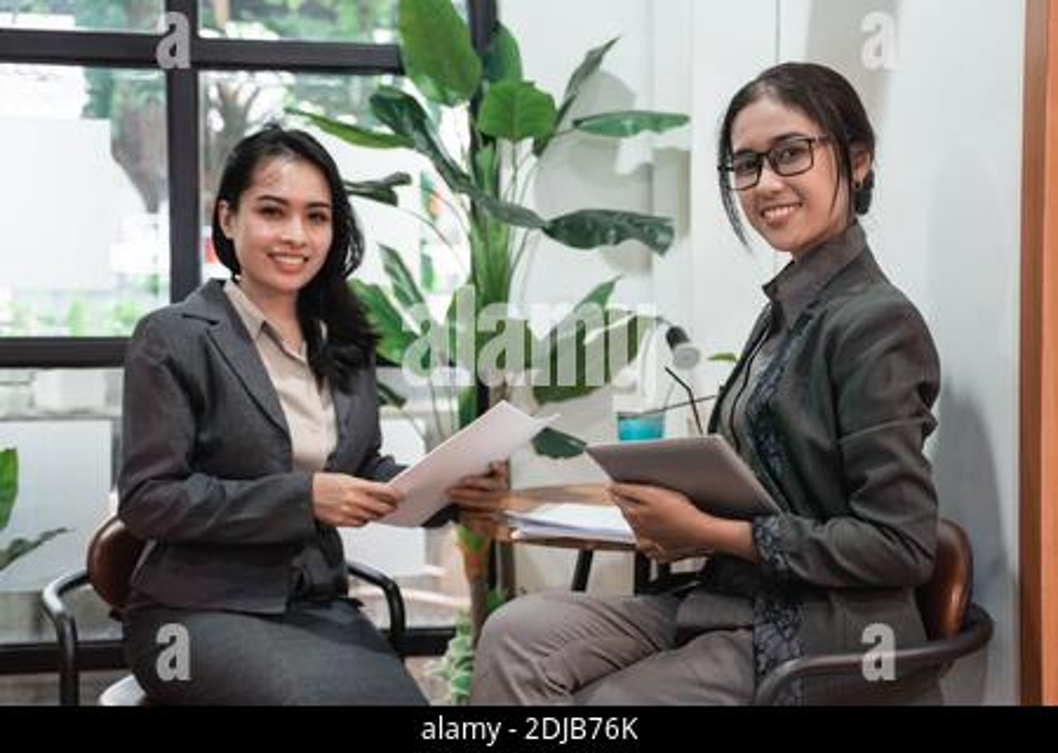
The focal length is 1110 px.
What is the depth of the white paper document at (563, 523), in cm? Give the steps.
Edge pixels: (507, 516), (629, 525)
Physical size ≈ 22.7 cm
Size in pixels = √((629 − 507)² + (525 − 516)²) = 122 px
Depth = focal length × physical size / size in pixels = 1110 × 22.7 / 122 = 206.5 cm
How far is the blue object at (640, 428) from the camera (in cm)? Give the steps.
Edge pixels: (616, 427), (664, 425)
Physical size ≈ 12.9 cm
Size in pixels = √((664 − 616)² + (427 − 425)²) = 48 px
Depth = focal length × physical size / size in pixels = 1110 × 12.9 / 48 = 298.3 cm
